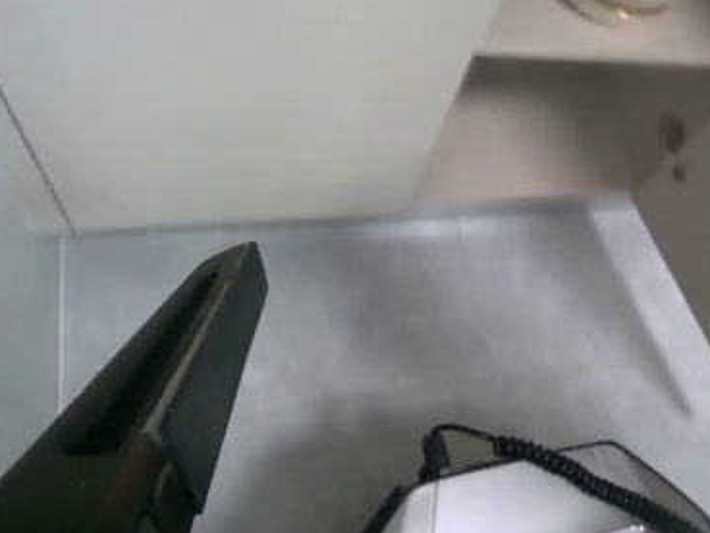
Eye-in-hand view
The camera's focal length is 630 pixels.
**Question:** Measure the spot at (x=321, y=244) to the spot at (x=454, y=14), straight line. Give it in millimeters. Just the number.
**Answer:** 447

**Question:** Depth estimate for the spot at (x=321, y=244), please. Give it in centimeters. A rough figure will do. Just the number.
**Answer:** 91

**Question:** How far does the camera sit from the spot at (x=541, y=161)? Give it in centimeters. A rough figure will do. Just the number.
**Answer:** 88

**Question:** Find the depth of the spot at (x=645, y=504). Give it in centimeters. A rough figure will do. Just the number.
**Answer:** 58

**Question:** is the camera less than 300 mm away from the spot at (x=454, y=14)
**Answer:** No

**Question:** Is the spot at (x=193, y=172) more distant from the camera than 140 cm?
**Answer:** No

